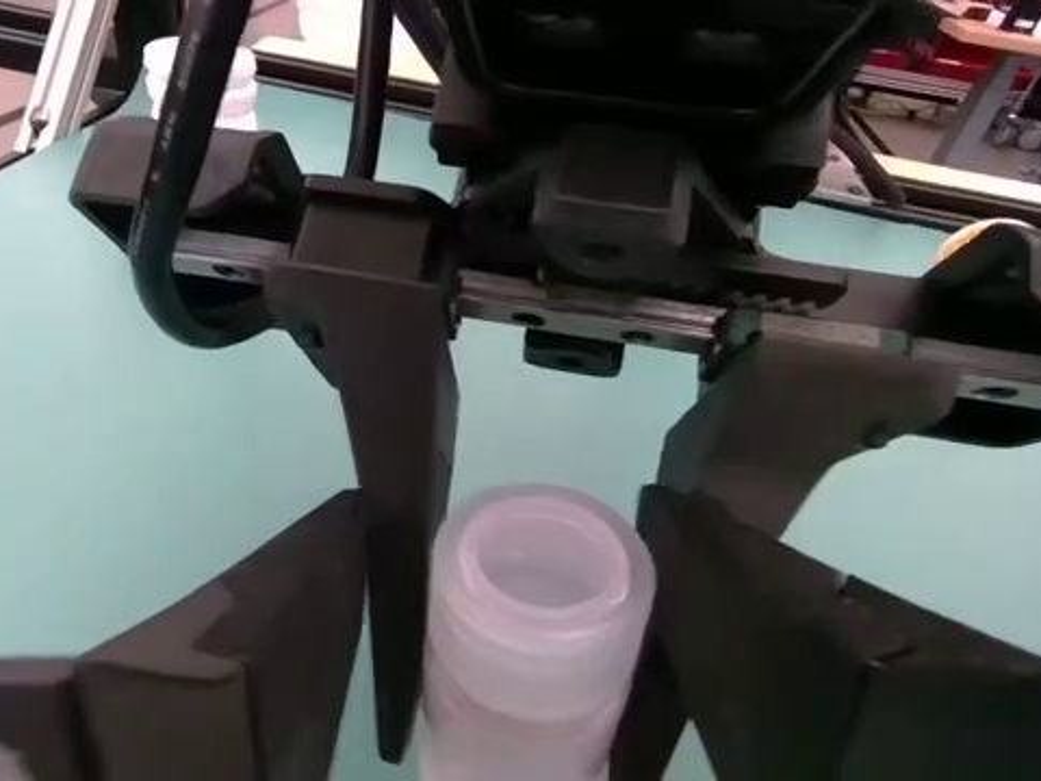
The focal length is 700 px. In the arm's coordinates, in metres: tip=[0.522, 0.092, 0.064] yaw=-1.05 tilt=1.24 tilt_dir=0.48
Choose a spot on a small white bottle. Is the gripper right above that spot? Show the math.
Small white bottle: pixel (530, 608)
Where the gripper would land: (502, 514)
Gap right in the picture ≈ 0.001 m
Gap up in the picture ≈ -0.020 m
Picture right, in the arm's axes = (cos(yaw), sin(yaw)) = (cos(-1.05), sin(-1.05)) = (0.498, -0.867)
Picture up, in the arm's axes = (-sin(yaw), cos(yaw)) = (0.867, 0.498)
Move = gap right · picture right + gap up · picture up = 0.001 · (0.498, -0.867) + (-0.020) · (0.867, 0.498) = (-0.017, -0.011) m
New position = tip + move = (0.522, 0.092) + (-0.017, -0.011) = (0.505, 0.081) m
Distance to move = √((-0.017)² + (-0.011)²) = 0.02025 m
Lined up (within 0.02 m)? 0.02025 ≥ 0.02, so no
